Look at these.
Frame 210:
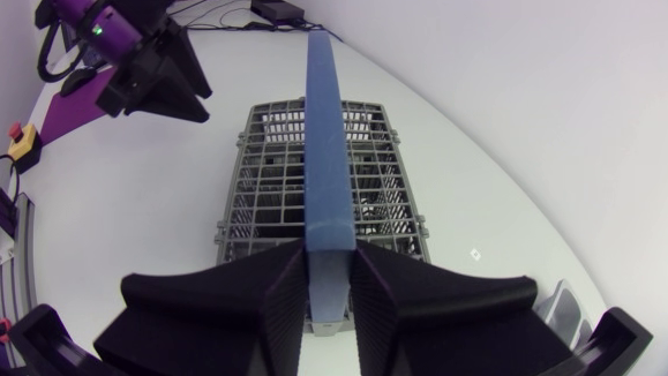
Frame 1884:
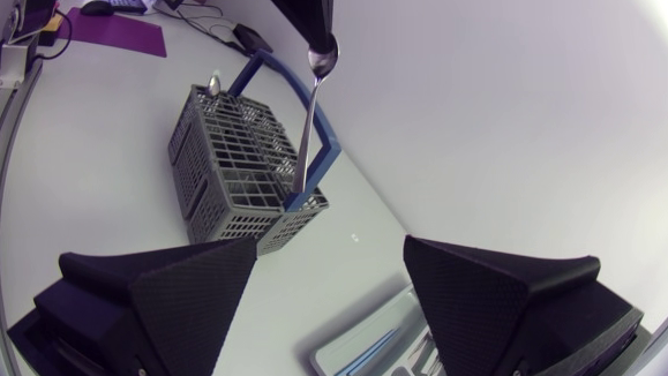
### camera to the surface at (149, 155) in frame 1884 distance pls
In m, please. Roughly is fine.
0.33

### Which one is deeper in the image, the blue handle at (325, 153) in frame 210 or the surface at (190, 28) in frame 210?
surface at (190, 28) in frame 210

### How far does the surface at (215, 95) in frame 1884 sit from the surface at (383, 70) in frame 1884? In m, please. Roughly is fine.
0.63

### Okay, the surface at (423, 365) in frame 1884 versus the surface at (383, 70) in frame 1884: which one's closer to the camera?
surface at (423, 365) in frame 1884

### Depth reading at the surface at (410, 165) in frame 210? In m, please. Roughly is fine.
0.44

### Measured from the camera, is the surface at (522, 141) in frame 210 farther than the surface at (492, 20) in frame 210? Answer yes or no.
yes

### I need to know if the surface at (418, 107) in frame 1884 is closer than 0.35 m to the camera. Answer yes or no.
no

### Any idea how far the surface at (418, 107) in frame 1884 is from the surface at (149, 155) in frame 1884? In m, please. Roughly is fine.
0.71

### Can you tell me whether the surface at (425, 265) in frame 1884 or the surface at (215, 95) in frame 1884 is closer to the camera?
surface at (425, 265) in frame 1884

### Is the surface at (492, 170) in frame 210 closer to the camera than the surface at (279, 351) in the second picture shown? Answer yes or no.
no

